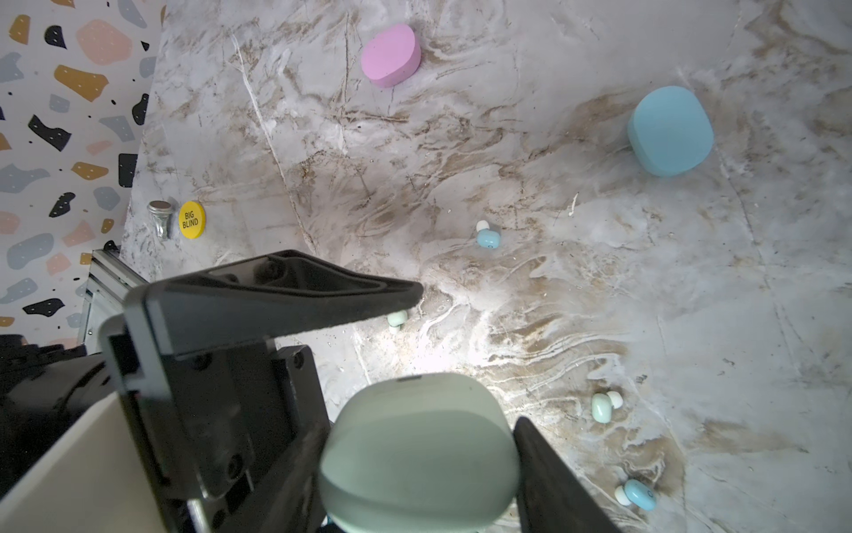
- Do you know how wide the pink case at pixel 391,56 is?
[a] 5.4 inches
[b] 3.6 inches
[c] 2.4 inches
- c
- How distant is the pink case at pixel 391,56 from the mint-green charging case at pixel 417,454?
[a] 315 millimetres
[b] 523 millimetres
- a
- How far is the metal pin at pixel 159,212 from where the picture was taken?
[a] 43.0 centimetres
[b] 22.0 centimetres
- a
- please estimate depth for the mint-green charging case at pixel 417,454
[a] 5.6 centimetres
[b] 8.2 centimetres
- b
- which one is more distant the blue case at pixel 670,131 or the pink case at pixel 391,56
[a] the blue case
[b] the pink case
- b
